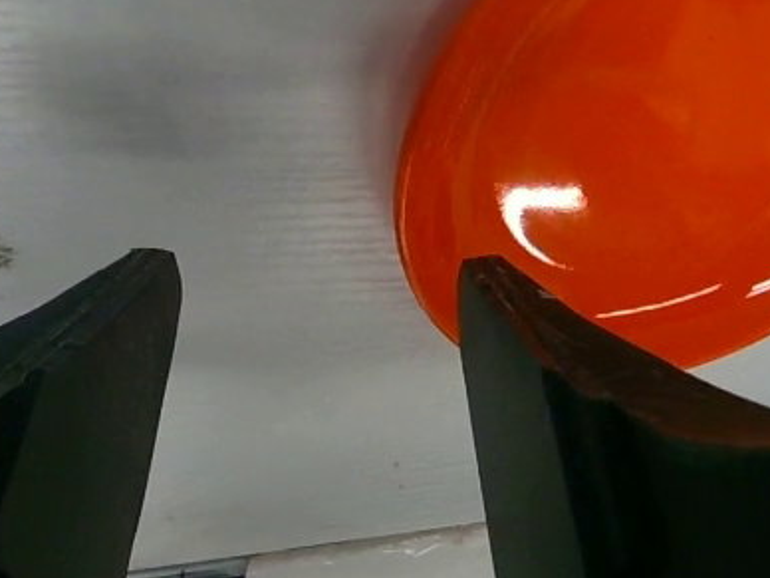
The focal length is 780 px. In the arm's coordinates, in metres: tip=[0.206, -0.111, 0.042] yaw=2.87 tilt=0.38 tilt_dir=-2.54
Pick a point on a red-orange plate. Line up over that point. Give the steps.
Red-orange plate: pixel (709, 88)
Going straight down, the gripper lands at: (285, 180)
Offset right in the picture ≈ 0.097 m
Offset up in the picture ≈ 0.016 m
Picture right, in the arm's axes = (cos(yaw), sin(yaw)) = (cos(2.87), sin(2.87)) = (-0.963, 0.268)
Picture up, in the arm's axes = (-sin(yaw), cos(yaw)) = (-0.268, -0.963)
Move = offset right * picture right + offset up * picture up = 0.097 * (-0.963, 0.268) + 0.016 * (-0.268, -0.963) = (-0.098, 0.011) m
Goal = tip + move = (0.206, -0.111) + (-0.098, 0.011) = (0.108, -0.100) m
Length of the move = sqrt((-0.098)^2 + 0.011^2) = 0.099 m
Lined up already (within 0.02 m)? 0.099 >= 0.02, so no
